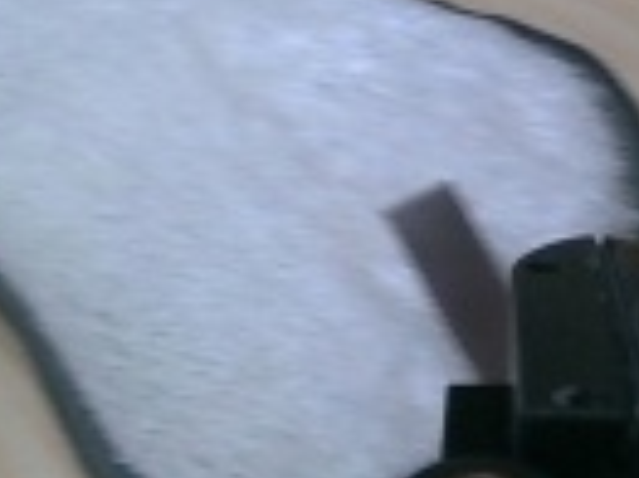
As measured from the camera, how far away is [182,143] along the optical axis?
0.605 feet

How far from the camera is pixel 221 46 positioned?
0.19 meters

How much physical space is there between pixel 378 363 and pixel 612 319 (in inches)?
2.66

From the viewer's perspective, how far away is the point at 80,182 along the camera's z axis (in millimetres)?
187

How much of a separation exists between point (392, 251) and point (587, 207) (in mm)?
30

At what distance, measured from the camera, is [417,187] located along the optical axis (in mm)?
166

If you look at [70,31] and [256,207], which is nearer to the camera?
[256,207]

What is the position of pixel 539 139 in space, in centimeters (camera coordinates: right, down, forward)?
(3.5, -1.6, 16.4)

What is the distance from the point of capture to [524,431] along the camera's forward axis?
7.5 cm

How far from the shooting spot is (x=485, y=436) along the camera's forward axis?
8.4cm

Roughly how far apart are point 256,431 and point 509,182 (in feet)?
0.17

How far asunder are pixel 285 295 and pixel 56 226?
4.5 centimetres

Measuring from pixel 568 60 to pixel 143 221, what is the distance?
2.90 inches

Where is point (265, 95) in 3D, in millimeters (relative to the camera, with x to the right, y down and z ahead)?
(-8, -24, 183)

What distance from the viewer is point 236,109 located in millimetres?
184

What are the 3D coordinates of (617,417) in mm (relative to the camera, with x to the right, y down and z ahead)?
(21, 13, 74)

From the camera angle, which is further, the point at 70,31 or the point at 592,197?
the point at 70,31

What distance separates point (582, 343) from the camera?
83 millimetres

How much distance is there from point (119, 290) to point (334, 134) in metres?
0.04

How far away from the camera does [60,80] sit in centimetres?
20.0
